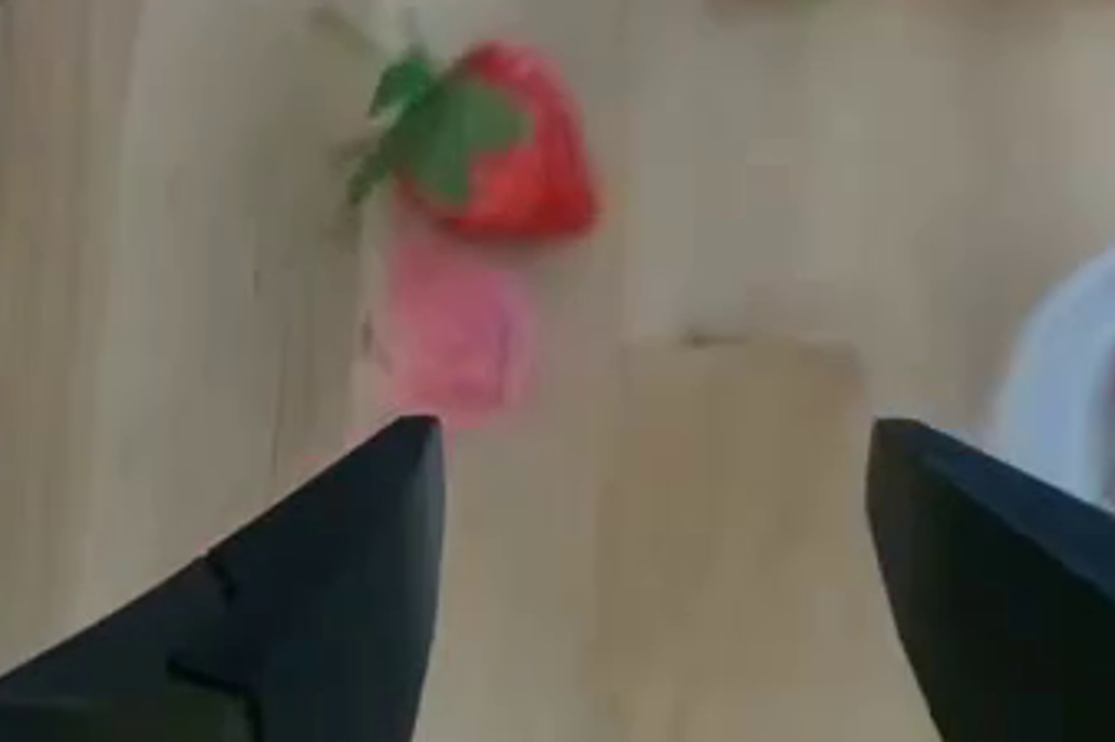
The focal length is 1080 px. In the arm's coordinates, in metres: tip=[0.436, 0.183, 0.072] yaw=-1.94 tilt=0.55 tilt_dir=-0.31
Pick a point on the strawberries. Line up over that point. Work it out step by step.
Strawberries: at (489, 153)
Going straight down, the gripper lands at: (661, 477)
Gap right in the picture ≈ -0.026 m
Gap up in the picture ≈ 0.049 m
Picture right, in the arm's axes = (cos(yaw), sin(yaw)) = (cos(-1.94), sin(-1.94)) = (-0.361, -0.933)
Picture up, in the arm's axes = (-sin(yaw), cos(yaw)) = (0.933, -0.361)
Move = gap right · picture right + gap up · picture up = -0.026 · (-0.361, -0.933) + 0.049 · (0.933, -0.361) = (0.055, 0.007) m
Target = tip + move = (0.436, 0.183) + (0.055, 0.007) = (0.491, 0.190) m
Length of the move = √(0.055² + 0.007²) = 0.055 m
Lined up before the move (within 0.02 m)? 0.055 ≥ 0.02, so no
